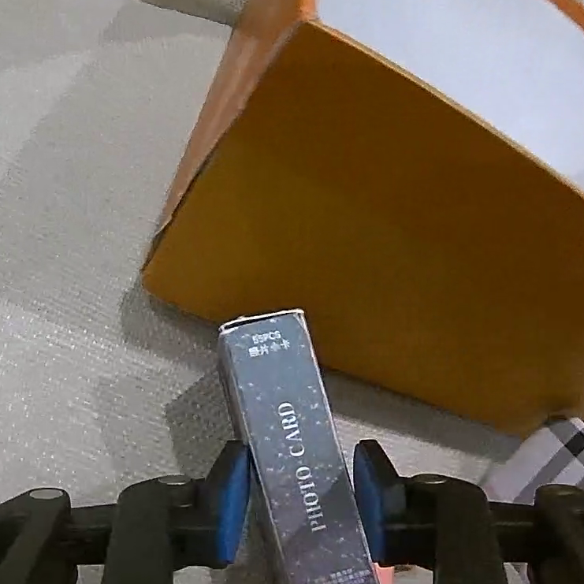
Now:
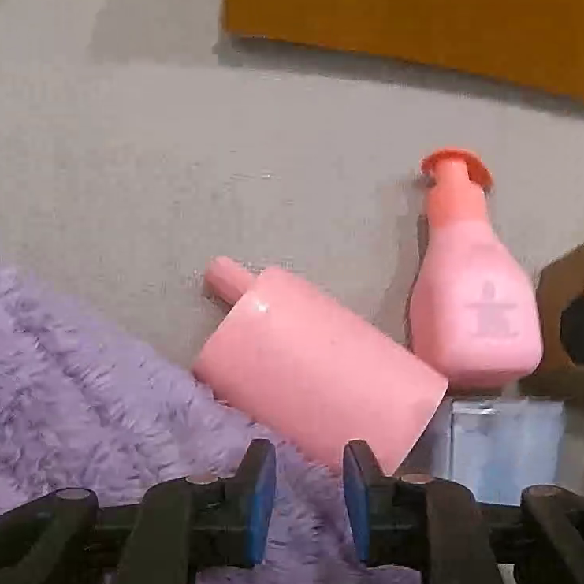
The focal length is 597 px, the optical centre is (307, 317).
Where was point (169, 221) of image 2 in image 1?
hidden
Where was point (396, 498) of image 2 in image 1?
on the gripper
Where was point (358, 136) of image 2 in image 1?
hidden
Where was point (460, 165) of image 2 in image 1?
hidden
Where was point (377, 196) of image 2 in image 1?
hidden
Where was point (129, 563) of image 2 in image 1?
on the gripper
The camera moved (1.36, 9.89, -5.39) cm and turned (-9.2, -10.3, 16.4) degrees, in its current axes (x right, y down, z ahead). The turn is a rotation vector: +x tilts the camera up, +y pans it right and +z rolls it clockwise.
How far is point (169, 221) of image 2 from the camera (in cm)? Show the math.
Same point in image 1: hidden, so can't triangulate
Depth by eye ≈ 23.5 cm
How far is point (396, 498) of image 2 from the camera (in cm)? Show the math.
Same point in image 1: it moves with the camera, so can't triangulate
Depth by eye ≈ 10.6 cm
